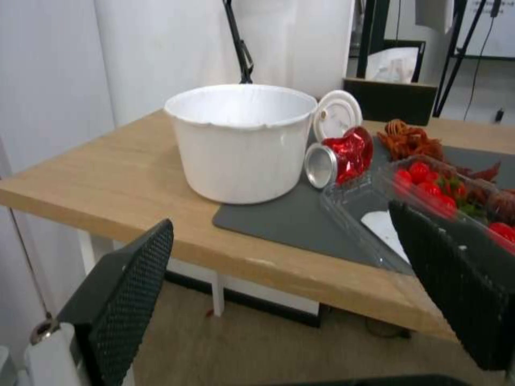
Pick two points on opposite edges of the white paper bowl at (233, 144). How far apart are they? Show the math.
Physical size ~ 17.4 cm
Edge pixels: (178, 144), (306, 144)
Apparent size = 306 - 178 = 128 px
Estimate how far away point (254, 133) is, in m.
0.30
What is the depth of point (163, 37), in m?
0.95
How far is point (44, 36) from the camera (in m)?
0.82
